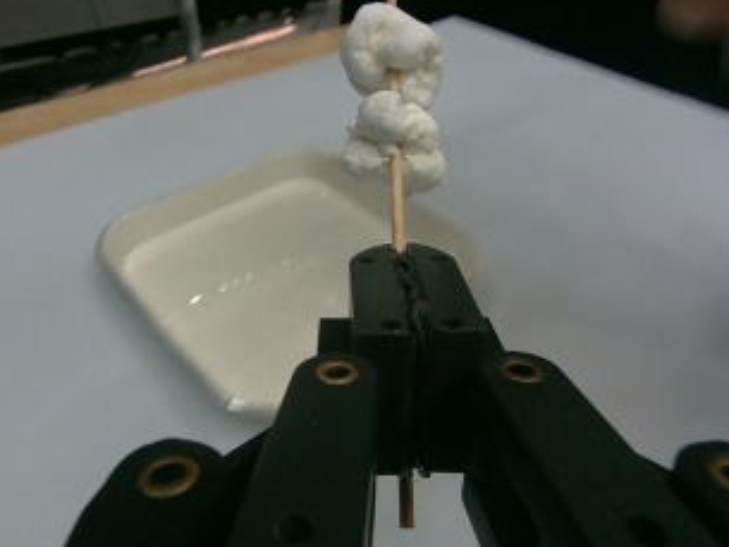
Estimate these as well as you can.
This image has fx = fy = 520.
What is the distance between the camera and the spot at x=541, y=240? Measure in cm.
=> 30.6 cm.
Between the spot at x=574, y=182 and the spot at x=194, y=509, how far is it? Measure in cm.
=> 35.2 cm.
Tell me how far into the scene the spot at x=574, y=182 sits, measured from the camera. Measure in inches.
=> 13.9 in.
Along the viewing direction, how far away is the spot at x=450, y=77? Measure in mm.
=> 470 mm.
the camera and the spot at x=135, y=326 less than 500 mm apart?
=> Yes.
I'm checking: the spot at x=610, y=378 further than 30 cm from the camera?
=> No.
